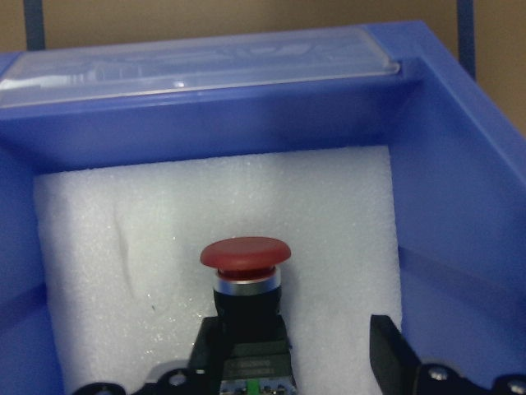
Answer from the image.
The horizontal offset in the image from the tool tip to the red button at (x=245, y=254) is 0.020 m left.
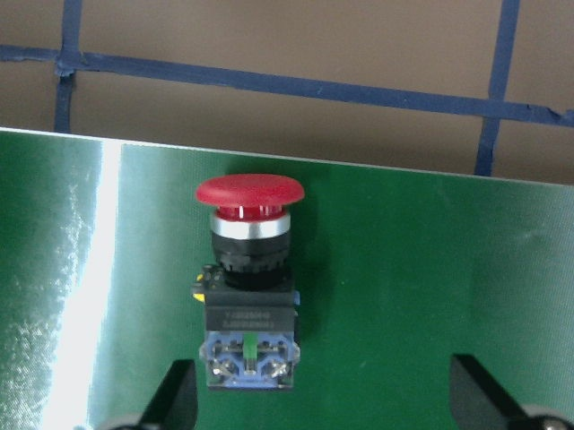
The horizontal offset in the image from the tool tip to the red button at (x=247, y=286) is 0.027 m left.
